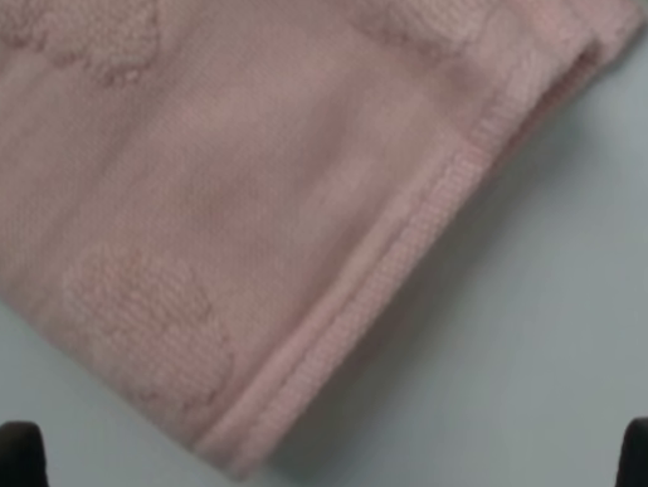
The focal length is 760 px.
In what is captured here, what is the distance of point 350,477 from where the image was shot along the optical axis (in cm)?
17.2

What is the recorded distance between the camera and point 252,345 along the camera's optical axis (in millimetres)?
145

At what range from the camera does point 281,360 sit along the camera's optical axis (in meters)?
0.14

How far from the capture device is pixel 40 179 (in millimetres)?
150

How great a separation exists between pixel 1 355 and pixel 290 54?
9.1 centimetres

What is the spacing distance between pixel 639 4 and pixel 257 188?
84mm

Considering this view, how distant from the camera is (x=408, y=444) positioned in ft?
0.56

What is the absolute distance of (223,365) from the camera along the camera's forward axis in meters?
0.14

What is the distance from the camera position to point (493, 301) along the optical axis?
166 millimetres

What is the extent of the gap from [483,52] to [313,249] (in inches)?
1.87

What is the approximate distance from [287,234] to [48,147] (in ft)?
0.16

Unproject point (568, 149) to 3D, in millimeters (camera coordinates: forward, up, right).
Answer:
(161, 20, 50)

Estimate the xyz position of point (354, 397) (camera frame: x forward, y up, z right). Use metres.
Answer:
(0.169, -0.034, 0.007)

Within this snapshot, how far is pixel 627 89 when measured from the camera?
159 mm

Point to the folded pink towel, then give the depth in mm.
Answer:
[215, 184], 150 mm
